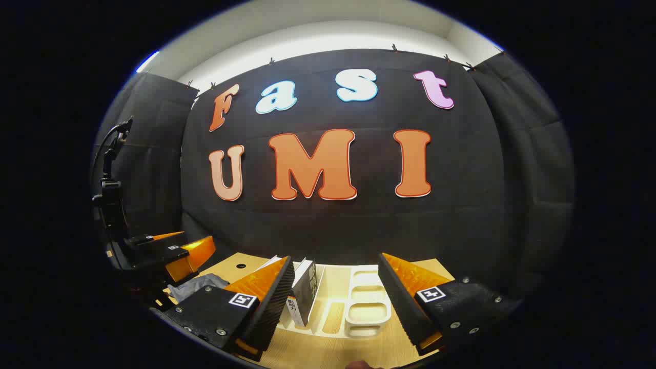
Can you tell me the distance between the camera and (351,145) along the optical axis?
570 mm

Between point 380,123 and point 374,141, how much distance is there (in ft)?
0.265

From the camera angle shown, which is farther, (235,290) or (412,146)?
(412,146)

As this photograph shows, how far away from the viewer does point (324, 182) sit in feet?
2.021

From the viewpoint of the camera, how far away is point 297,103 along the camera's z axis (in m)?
0.587

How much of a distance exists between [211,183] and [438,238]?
1.181 meters

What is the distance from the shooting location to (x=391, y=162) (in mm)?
554

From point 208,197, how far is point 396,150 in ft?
3.247

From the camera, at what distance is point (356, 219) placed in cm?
62.3

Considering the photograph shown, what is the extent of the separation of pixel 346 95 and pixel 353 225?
59.4 centimetres

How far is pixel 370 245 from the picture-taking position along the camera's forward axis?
25.15 inches

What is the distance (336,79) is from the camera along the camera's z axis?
540 mm

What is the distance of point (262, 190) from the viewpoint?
680mm

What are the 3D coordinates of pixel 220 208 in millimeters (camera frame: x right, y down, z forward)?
(-596, 121, 752)

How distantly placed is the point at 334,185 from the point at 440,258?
648 mm

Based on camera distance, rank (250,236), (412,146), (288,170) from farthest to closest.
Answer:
(250,236) → (288,170) → (412,146)

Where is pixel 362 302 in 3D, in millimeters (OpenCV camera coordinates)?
(79, 302, 291)

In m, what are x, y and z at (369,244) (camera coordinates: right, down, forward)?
(0.171, 0.263, 0.637)

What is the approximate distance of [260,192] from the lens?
0.683 m

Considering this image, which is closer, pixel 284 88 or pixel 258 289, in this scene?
pixel 258 289

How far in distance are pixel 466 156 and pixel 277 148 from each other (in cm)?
79.6

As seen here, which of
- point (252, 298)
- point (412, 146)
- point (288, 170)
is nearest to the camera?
point (252, 298)

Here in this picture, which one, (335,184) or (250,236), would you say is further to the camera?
(250,236)
